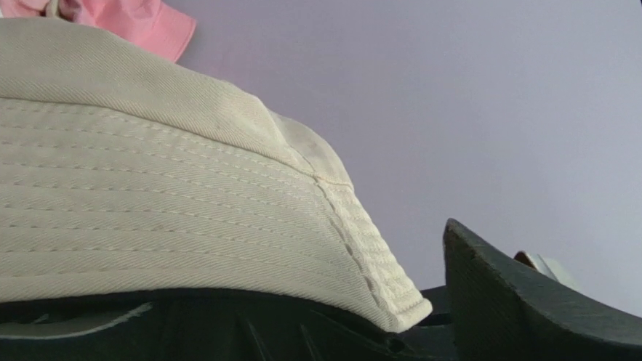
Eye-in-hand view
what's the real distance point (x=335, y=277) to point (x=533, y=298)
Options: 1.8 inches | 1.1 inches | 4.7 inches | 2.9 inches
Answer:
2.9 inches
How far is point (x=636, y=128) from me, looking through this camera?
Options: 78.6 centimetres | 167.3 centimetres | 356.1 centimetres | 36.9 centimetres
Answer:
78.6 centimetres
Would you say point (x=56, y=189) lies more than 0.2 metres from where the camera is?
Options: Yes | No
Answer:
No
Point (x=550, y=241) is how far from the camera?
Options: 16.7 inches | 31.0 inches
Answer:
31.0 inches
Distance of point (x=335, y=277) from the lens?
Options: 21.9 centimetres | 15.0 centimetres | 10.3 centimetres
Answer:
15.0 centimetres
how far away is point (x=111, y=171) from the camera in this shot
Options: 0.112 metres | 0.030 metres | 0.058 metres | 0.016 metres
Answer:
0.112 metres
